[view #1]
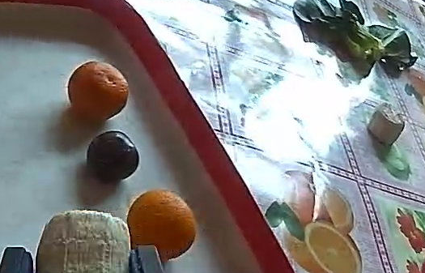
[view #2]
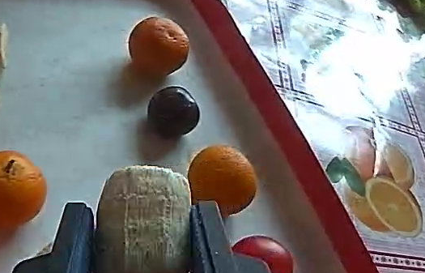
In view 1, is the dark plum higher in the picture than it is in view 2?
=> no
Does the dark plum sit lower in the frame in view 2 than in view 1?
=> no
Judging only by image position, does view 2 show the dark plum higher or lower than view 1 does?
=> higher
